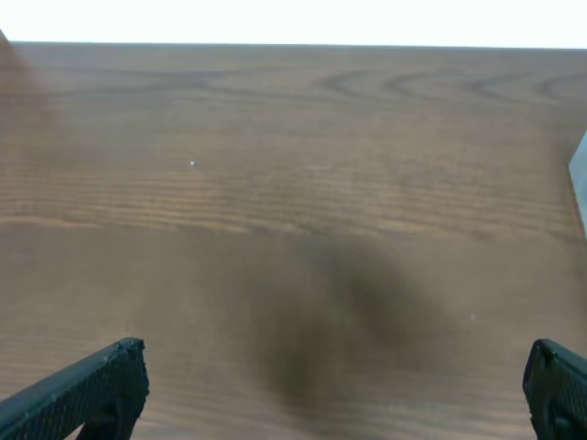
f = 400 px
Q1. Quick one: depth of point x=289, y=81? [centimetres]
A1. Approximately 55.7 cm.

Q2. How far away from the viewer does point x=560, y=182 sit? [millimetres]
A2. Around 411 mm.

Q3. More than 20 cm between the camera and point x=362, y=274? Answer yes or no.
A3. Yes.

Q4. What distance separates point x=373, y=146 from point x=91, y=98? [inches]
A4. Somewhere around 15.5 in.

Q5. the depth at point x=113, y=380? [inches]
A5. 3.5 in, roughly.

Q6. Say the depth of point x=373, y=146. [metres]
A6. I'd say 0.468 m.

